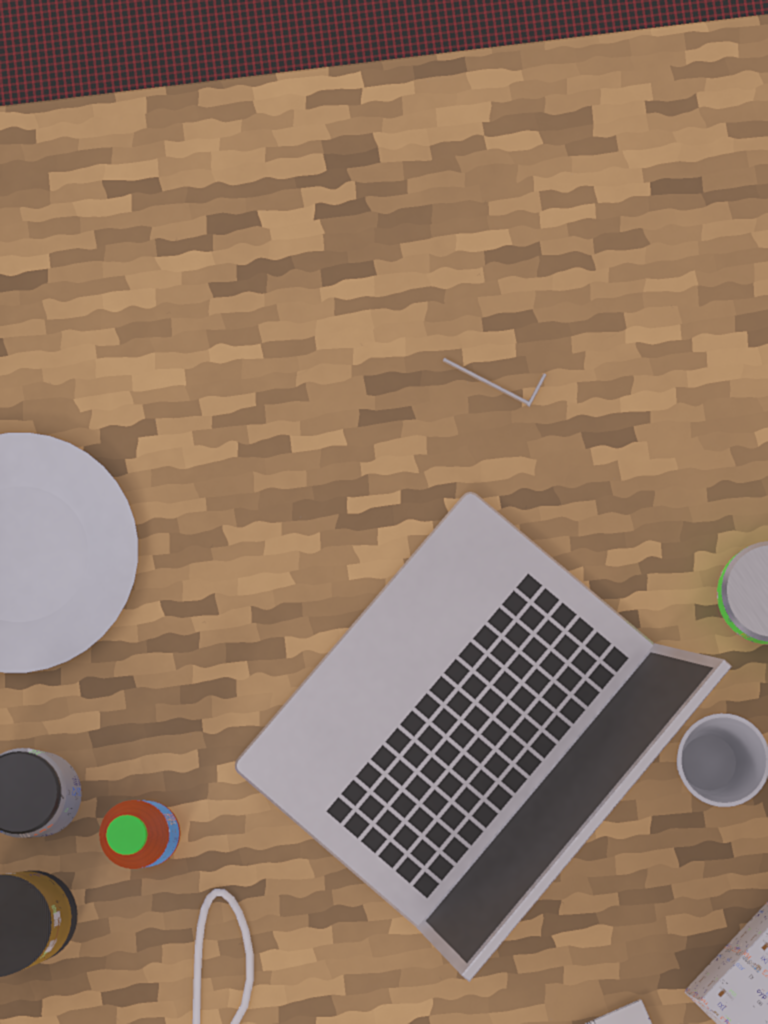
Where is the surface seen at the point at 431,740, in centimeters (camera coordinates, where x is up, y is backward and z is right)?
(-19.2, -191.6, 4.0)

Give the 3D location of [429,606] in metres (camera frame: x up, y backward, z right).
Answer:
(-0.080, -1.932, 0.038)

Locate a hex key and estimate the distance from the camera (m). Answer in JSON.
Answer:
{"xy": [498, 387], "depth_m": 1.966}

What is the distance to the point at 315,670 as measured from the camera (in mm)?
1926

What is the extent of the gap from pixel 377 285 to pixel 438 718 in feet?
1.243

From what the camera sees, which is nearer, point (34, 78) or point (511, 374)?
point (511, 374)

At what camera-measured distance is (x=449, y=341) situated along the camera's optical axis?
1.975m

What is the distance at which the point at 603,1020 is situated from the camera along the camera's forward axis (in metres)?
1.887

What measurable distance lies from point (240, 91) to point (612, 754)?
26.41 inches

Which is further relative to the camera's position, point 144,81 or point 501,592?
point 144,81

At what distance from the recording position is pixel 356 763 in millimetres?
1915

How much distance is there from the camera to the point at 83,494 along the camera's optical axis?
1947mm

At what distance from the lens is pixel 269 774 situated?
6.278 feet

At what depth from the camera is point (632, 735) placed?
5.879 ft

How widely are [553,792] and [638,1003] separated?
0.196 m

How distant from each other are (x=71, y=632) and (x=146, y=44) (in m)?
1.108

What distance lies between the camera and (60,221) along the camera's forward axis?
1990 millimetres

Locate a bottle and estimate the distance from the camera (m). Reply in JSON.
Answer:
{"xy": [139, 834], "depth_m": 1.754}

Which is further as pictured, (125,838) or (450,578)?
(450,578)
